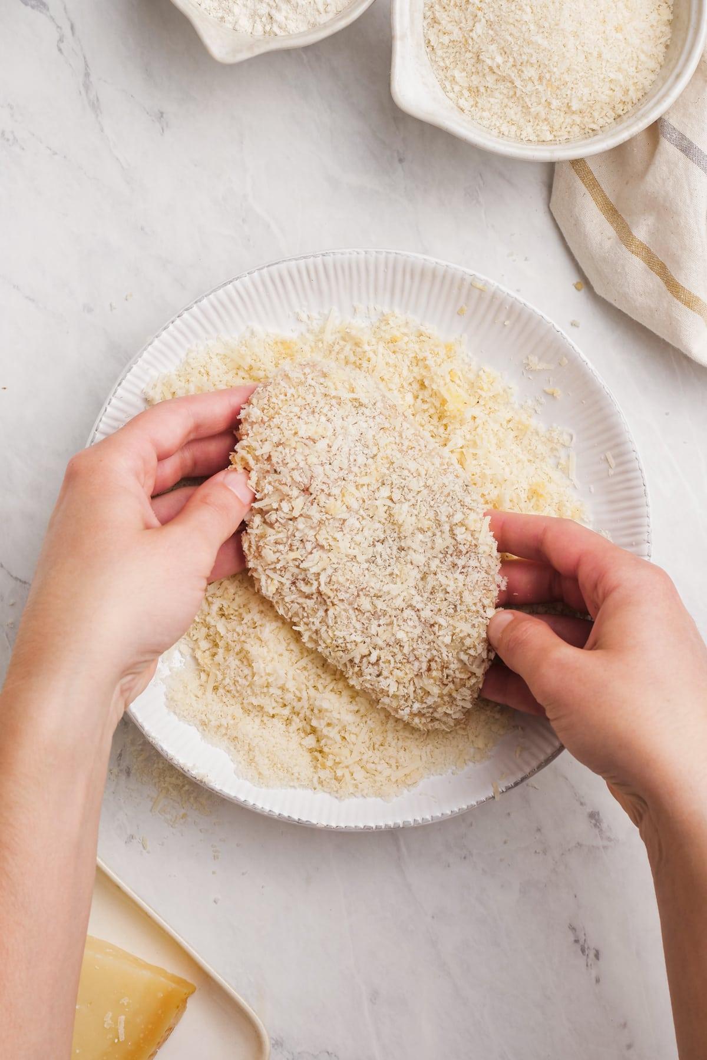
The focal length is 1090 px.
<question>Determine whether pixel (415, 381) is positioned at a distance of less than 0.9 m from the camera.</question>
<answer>yep</answer>
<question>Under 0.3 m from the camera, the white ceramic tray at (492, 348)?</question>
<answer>nope</answer>
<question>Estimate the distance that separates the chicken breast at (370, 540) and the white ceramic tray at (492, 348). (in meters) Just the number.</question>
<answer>0.116</answer>
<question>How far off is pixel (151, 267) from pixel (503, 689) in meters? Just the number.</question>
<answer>0.267</answer>
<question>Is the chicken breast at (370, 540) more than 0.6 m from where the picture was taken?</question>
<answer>nope</answer>
